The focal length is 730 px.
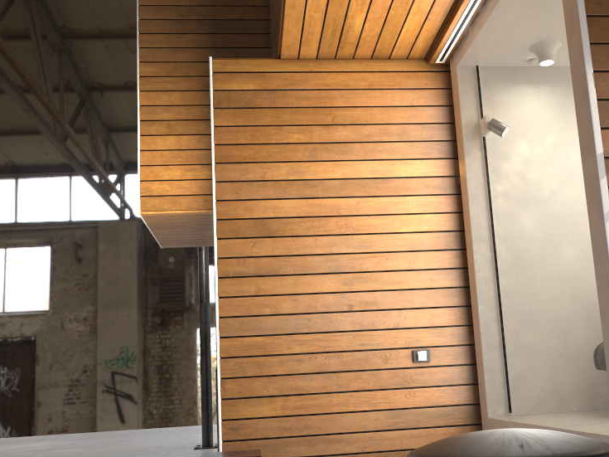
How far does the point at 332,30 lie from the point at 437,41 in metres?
0.76

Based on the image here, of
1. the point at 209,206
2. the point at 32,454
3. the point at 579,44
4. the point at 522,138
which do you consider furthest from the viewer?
the point at 32,454

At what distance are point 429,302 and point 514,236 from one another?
0.74 metres

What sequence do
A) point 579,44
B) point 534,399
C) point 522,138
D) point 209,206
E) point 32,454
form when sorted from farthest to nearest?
point 32,454, point 209,206, point 522,138, point 534,399, point 579,44

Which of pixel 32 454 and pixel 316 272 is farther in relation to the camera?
pixel 32 454

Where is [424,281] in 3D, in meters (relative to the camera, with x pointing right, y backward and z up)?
(0.84, -5.07, -0.37)

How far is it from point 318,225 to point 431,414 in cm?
150

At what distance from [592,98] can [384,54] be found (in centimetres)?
233

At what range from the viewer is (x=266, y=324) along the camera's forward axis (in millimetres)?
4939

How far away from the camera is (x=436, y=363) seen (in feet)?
16.3

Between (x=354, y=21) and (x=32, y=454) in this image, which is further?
(x=32, y=454)

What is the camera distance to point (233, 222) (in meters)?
5.07

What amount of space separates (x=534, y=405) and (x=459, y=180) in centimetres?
164

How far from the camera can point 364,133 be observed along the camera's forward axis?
17.3 feet

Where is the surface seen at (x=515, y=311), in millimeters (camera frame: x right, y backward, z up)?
(1430, -4894, -561)

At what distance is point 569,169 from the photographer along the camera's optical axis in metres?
5.13

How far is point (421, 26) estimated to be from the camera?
4917mm

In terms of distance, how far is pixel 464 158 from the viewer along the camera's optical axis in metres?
5.09

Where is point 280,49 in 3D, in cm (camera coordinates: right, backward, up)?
(-17, -523, 127)

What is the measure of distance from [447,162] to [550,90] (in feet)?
2.98

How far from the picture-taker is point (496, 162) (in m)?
5.10

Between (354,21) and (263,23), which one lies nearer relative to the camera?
(354,21)

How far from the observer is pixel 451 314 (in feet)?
16.5
